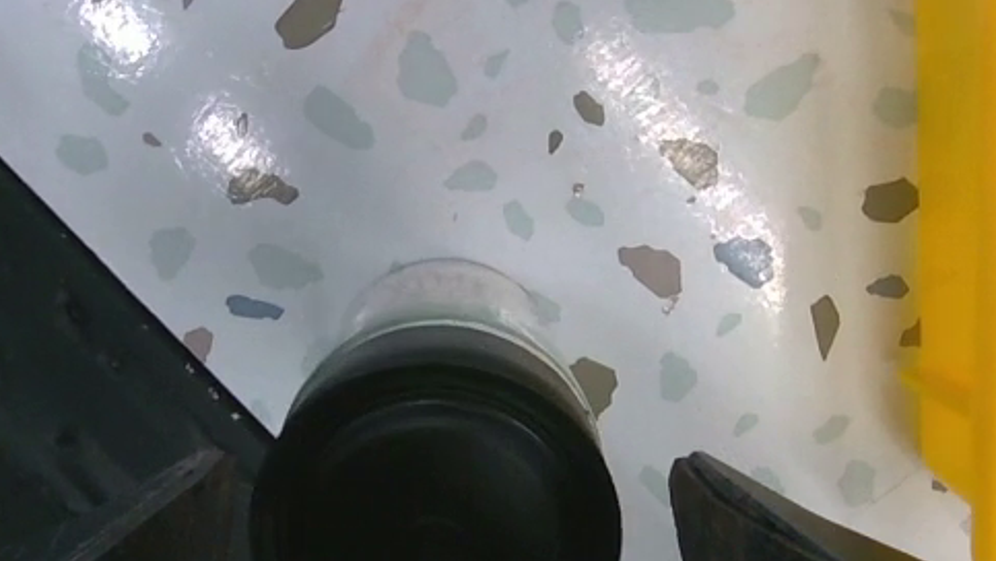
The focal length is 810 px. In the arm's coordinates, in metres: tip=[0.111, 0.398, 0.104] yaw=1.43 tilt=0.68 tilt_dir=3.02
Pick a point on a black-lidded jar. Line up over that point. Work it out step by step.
Black-lidded jar: pixel (436, 526)
Where the gripper would land: (448, 473)
Error right in the picture ~ -0.001 m
Error up in the picture ~ -0.001 m
Picture right, in the arm's axes = (cos(yaw), sin(yaw)) = (cos(1.43), sin(1.43)) = (0.140, 0.990)
Picture up, in the arm's axes = (-sin(yaw), cos(yaw)) = (-0.990, 0.140)
Move = error right * picture right + error up * picture up = -0.001 * (0.140, 0.990) + (-0.001) * (-0.990, 0.140) = (0.001, -0.001) m
New position = tip + move = (0.111, 0.398) + (0.001, -0.001) = (0.112, 0.397) m
Length of the move = sqrt(0.001**2 + (-0.001)**2) = 0.001 m
Lined up already (within 0.02 m)? 0.001 < 0.02, so yes
